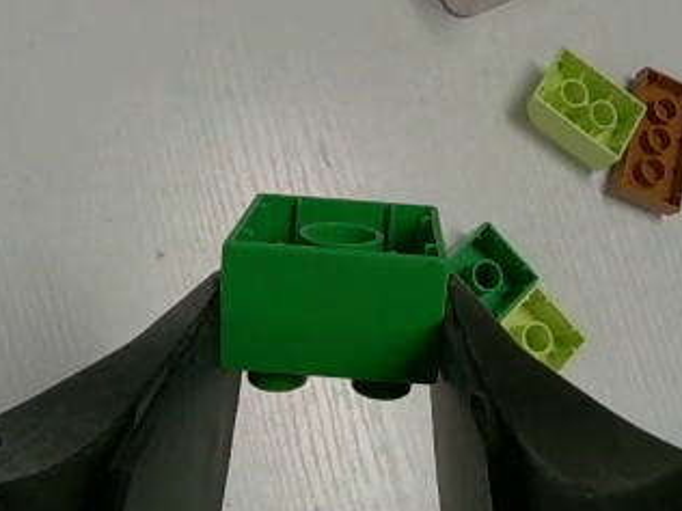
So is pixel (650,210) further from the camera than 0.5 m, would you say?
No
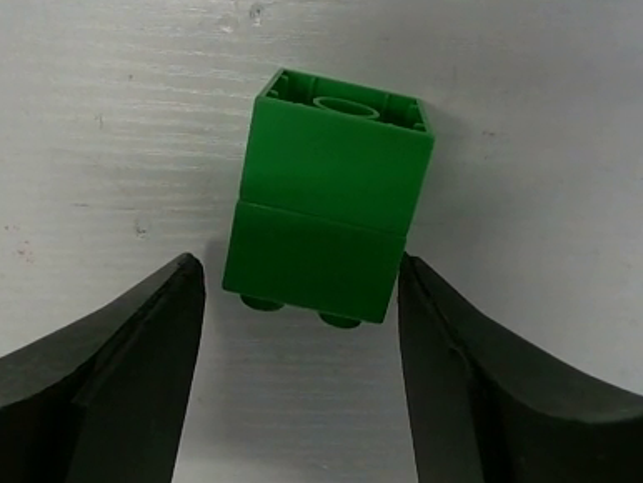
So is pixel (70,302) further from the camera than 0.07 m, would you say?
Yes
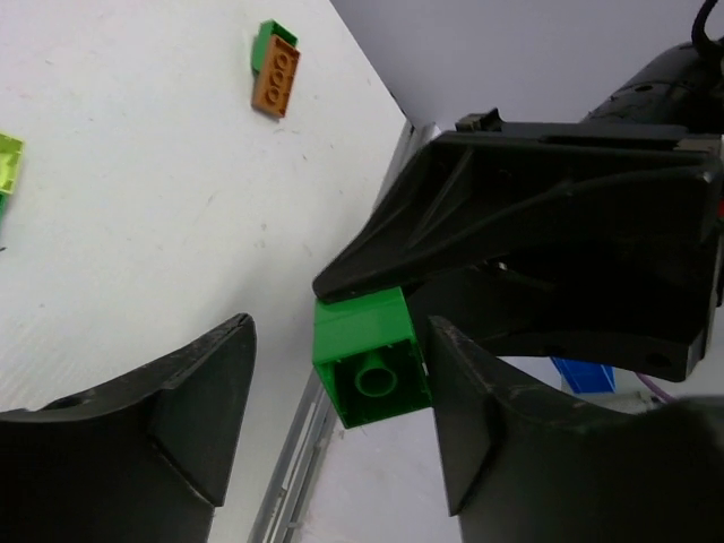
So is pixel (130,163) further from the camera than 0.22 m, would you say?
Yes
